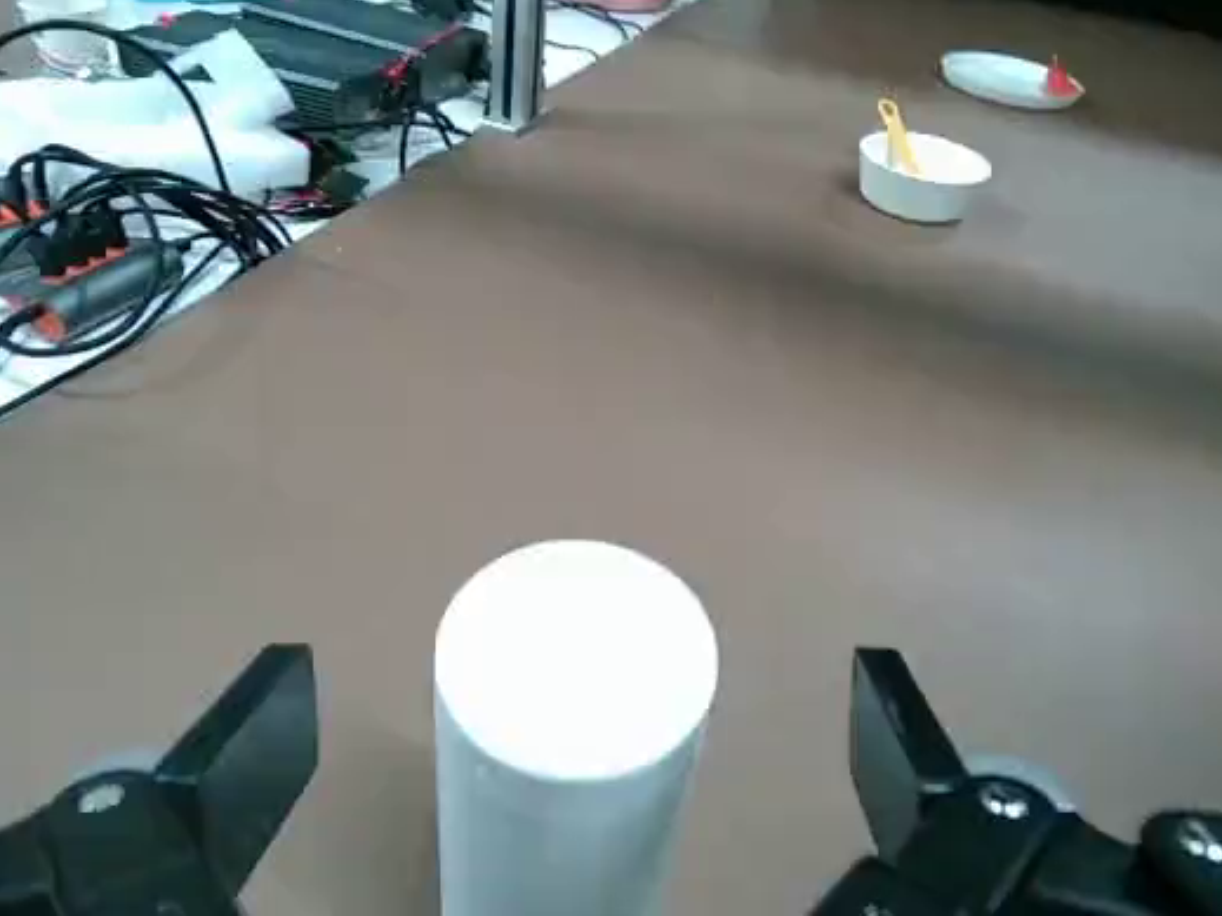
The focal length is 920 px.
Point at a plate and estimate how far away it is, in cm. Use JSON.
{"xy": [997, 78], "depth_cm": 118.9}
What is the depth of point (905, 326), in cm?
66.6
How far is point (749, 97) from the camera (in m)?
1.058
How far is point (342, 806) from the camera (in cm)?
33.6
